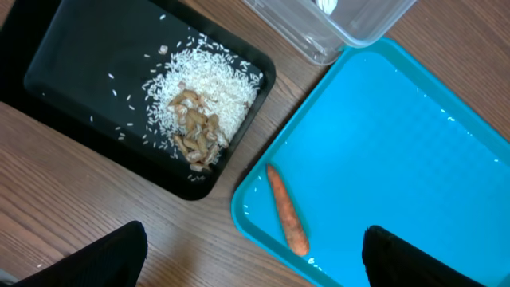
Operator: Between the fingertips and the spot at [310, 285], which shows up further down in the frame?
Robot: The spot at [310, 285] is further down in the frame.
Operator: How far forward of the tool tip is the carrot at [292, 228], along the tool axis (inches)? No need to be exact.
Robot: The carrot at [292, 228]: 7 inches.
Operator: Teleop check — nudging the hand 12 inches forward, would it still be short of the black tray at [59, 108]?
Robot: No.
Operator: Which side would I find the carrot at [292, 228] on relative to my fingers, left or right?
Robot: Should be right.
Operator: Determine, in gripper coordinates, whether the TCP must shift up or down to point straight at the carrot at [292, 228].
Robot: To aim directly at the carrot at [292, 228], the end effector must shift, in its own frame, down.
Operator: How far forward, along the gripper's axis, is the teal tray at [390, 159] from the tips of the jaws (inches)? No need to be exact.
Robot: It's 9 inches.
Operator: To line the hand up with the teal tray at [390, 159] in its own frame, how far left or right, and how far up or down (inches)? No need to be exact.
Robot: To line the gripper up with the teal tray at [390, 159] in its own frame, it should move 7 inches to the right and 4 inches down.
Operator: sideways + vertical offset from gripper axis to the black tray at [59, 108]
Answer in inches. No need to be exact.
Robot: Move the gripper 9 inches to the left and 1 inch down.
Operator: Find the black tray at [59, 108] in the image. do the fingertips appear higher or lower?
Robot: The fingertips are lower in the image.
